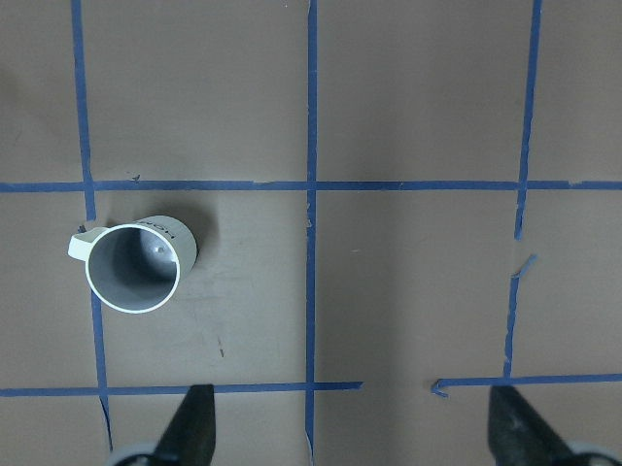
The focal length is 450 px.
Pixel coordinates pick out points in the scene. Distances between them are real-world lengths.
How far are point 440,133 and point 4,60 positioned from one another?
18.23 inches

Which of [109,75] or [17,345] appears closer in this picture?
[109,75]

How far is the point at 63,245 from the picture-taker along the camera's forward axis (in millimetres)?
493

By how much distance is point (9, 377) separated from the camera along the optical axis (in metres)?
0.512

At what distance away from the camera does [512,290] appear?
53.2cm

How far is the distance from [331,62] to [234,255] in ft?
0.770

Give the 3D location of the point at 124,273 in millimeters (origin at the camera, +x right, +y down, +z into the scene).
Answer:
(-197, 40, 470)

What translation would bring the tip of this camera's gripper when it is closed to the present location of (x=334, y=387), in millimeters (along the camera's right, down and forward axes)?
(13, 125, 378)

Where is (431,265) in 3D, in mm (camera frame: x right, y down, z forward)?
(137, 36, 521)

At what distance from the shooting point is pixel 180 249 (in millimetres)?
427

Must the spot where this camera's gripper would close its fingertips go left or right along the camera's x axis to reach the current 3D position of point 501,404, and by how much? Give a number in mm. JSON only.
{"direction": "right", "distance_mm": 44}

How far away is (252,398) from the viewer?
53.4 centimetres

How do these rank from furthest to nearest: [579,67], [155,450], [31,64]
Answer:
[579,67] → [31,64] → [155,450]

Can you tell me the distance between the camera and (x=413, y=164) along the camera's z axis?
0.501 meters

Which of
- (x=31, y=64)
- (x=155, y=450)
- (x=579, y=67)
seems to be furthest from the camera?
(x=579, y=67)

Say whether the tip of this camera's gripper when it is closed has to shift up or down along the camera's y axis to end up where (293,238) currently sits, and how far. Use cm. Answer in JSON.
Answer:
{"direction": "up", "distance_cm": 5.4}

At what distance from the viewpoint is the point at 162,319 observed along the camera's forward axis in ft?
1.683

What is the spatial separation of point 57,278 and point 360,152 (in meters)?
0.361

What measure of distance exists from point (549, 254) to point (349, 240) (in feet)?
0.778

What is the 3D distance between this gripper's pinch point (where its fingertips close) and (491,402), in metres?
0.047

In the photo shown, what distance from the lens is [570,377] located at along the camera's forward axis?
555 millimetres

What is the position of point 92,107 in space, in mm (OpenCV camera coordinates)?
(-231, -134, 471)

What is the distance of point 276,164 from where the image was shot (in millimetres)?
492

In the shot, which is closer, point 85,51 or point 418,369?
point 85,51

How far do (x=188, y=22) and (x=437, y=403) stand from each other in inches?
20.31

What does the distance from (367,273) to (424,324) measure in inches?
3.67
